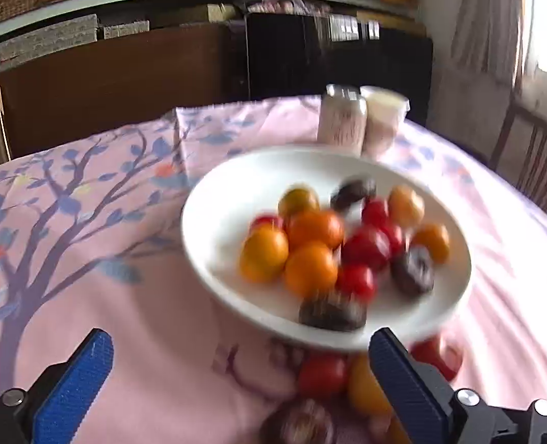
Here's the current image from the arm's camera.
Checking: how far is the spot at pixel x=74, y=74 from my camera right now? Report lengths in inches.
31.2 in
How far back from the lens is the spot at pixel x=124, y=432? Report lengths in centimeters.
13.8 cm
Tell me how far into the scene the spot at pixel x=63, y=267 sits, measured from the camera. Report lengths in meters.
0.233 m
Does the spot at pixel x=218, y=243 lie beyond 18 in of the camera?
no
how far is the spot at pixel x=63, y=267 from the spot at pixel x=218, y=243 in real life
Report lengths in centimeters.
14.5 cm
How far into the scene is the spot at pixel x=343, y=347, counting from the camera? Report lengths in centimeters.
16.2 cm
